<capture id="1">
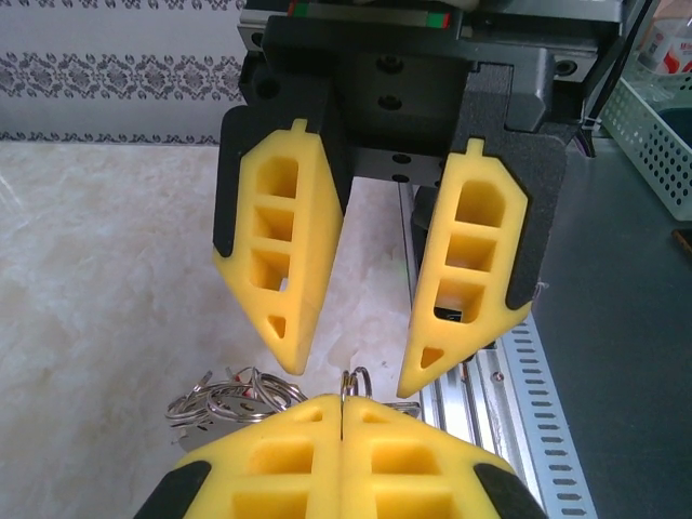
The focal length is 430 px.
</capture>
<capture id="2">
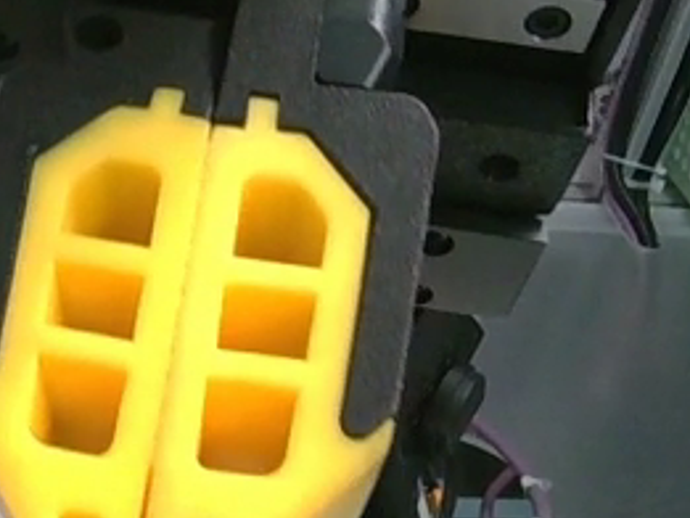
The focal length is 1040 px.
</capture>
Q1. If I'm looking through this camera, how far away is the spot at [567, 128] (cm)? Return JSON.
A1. {"answer_cm": 15.4}

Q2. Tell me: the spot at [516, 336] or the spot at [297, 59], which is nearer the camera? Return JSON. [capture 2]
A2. {"answer": "spot at [297, 59]"}

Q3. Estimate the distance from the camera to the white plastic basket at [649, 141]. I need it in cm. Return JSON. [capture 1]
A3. {"answer_cm": 58.4}

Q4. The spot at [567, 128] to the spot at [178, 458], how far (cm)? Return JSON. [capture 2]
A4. {"answer_cm": 7.6}

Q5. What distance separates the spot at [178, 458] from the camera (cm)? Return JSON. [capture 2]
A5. {"answer_cm": 11.0}

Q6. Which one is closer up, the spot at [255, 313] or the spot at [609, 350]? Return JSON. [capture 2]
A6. {"answer": "spot at [255, 313]"}

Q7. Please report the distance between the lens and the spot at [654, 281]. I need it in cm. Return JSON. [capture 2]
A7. {"answer_cm": 73.7}

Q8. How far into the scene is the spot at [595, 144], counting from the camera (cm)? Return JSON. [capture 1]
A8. {"answer_cm": 66.6}

